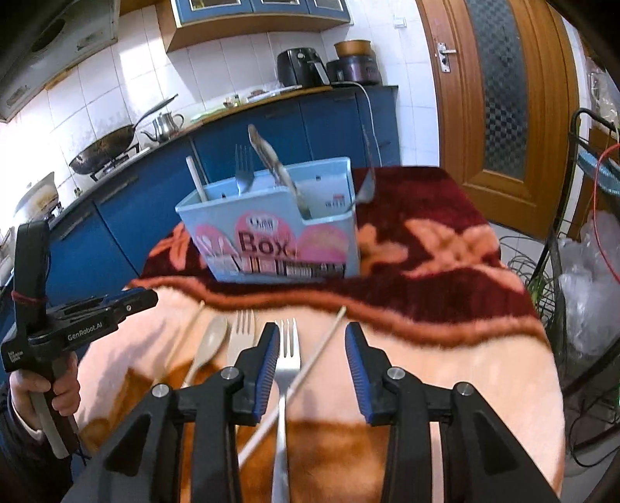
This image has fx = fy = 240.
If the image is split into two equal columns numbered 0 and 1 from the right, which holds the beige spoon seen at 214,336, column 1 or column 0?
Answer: column 1
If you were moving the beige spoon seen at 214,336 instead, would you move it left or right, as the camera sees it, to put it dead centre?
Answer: right
